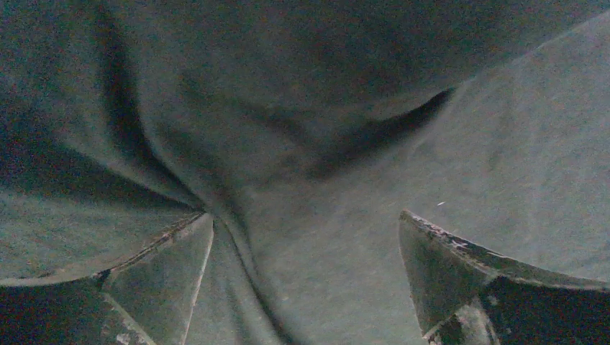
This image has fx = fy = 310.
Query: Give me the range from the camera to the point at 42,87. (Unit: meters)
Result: 0.111 m
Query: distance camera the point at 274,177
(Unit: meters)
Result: 0.149 m
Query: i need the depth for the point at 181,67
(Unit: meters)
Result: 0.118 m
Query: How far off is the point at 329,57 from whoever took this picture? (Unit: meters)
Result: 0.126 m
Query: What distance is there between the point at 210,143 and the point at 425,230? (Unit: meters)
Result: 0.094 m
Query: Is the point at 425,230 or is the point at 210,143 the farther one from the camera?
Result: the point at 210,143
